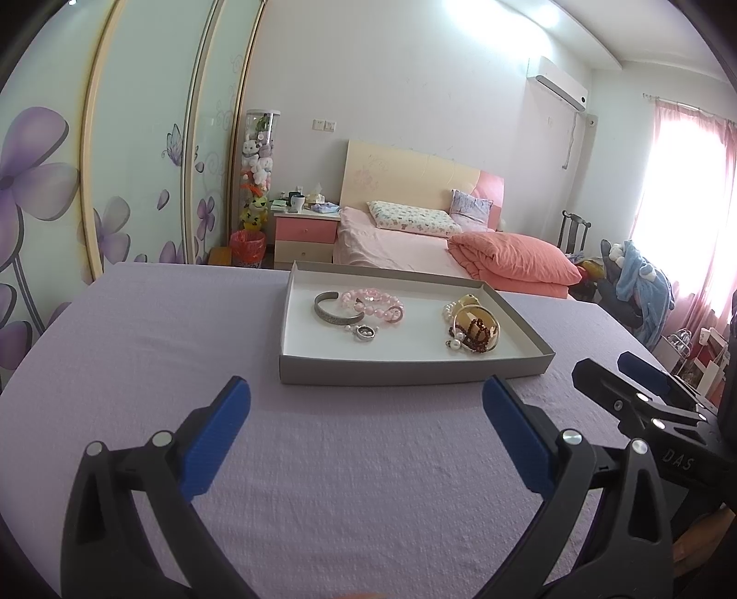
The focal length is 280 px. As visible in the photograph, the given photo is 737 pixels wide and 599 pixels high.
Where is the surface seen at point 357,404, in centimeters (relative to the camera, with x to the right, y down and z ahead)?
(-0.9, 9.3, 24.0)

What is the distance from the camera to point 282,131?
5.947 feet

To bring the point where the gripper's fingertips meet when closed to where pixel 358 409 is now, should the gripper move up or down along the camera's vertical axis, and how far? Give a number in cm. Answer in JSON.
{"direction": "down", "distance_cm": 6.1}

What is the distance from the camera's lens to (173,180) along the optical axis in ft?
3.287

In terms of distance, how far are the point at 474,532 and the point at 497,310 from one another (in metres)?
0.350

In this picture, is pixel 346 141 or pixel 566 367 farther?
pixel 346 141

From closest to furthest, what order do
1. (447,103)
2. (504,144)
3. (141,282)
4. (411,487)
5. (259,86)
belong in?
(411,487) < (141,282) < (259,86) < (447,103) < (504,144)

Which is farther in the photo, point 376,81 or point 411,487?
point 376,81

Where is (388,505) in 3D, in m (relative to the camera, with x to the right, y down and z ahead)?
(0.015, 0.143, 0.159)

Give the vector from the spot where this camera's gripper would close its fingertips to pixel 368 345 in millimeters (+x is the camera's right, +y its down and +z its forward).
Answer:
(1, 17, 185)

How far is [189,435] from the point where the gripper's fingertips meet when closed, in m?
0.087

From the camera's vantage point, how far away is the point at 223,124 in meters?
1.438

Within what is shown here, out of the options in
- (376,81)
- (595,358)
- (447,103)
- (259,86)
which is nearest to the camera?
(595,358)

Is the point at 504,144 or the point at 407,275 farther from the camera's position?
the point at 504,144

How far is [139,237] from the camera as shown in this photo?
2.612 feet

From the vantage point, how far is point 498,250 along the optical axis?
4.186 feet

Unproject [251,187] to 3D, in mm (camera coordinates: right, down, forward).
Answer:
(-839, -812, 1811)

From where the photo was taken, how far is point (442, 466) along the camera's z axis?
0.194m

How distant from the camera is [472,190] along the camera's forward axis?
226.5cm

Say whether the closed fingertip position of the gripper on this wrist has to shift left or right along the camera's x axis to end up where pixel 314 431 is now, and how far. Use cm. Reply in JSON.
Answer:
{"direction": "left", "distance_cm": 4.2}

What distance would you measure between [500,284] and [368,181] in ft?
4.321

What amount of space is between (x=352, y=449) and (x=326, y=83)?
232.6 cm

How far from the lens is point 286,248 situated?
1.949 meters

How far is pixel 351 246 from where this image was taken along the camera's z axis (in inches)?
62.14

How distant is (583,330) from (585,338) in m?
0.037

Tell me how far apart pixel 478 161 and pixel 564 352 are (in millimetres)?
2368

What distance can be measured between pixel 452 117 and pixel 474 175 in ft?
1.822
